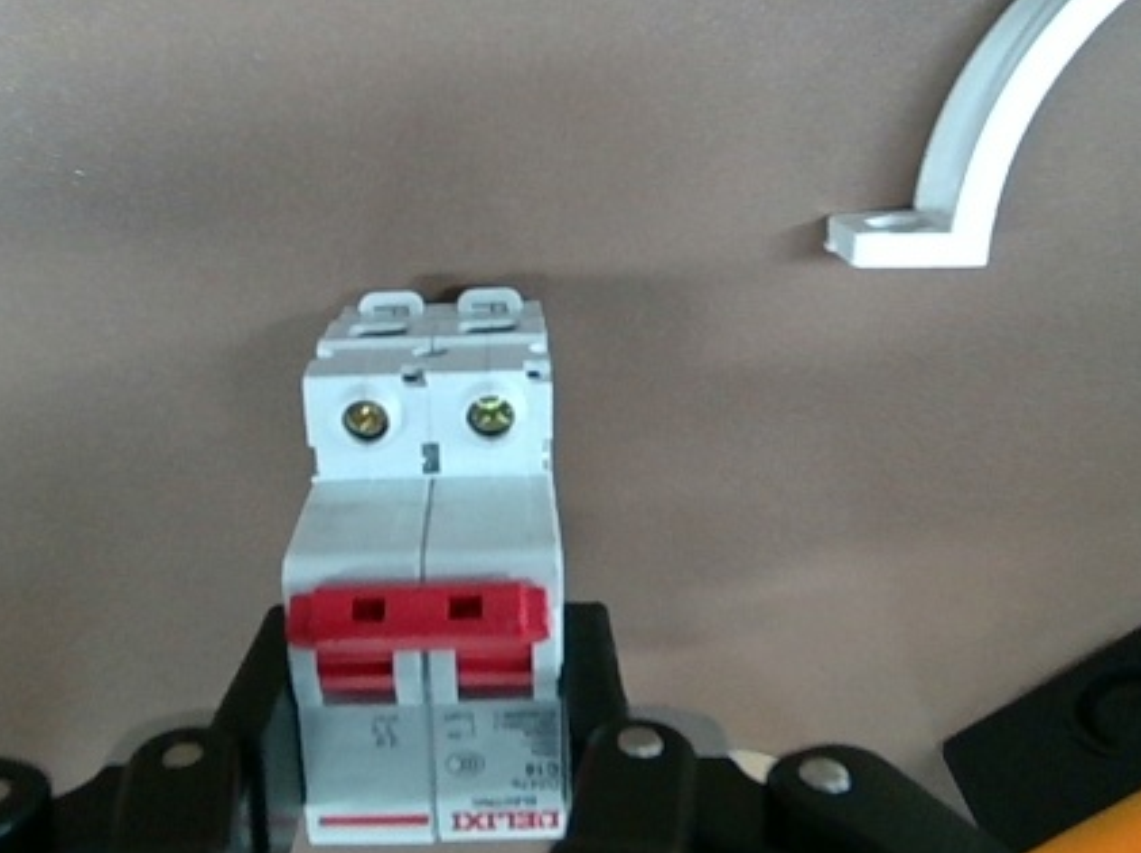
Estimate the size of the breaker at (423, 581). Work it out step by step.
True size ≈ 8.5 cm
Endpoints: (412, 293), (433, 840)
Size in pixels = √((433 - 412)² + (840 - 293)²) = 547 px
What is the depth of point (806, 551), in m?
0.21
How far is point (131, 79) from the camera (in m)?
0.19
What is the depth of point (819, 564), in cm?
20.6
